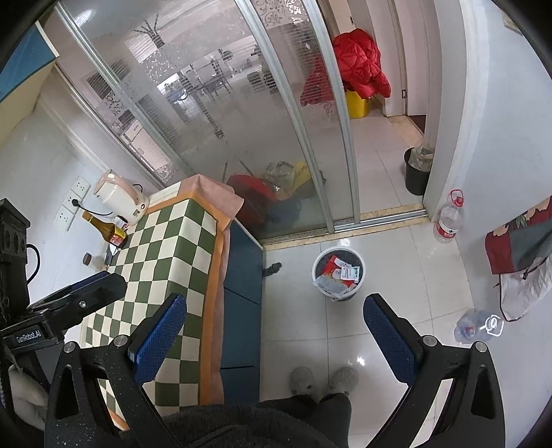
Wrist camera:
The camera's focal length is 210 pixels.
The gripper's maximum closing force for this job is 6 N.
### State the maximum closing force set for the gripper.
The maximum closing force is 6 N.

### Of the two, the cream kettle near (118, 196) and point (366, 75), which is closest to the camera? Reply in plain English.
The cream kettle near (118, 196) sits closer.

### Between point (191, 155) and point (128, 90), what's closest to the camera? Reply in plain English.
Point (128, 90).

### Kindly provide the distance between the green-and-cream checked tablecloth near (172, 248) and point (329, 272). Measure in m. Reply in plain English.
About 0.694 metres.

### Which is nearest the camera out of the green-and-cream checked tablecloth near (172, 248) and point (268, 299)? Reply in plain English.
The closer one is the green-and-cream checked tablecloth near (172, 248).

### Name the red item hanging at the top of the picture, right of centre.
A red puffy jacket

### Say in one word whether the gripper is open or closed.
Open

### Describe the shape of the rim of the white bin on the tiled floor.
Round

